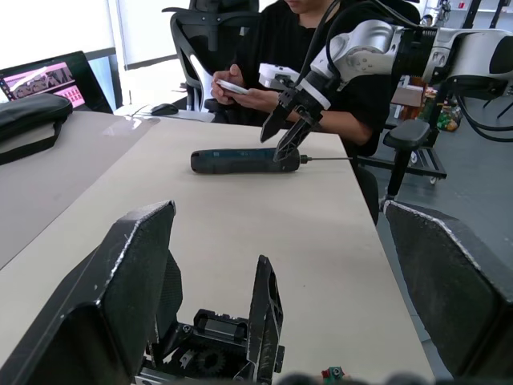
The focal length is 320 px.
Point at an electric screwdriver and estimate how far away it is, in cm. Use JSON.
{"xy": [225, 160], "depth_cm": 47.5}
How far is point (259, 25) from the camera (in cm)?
98.1
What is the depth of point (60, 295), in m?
0.060
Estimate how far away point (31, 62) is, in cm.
88.1
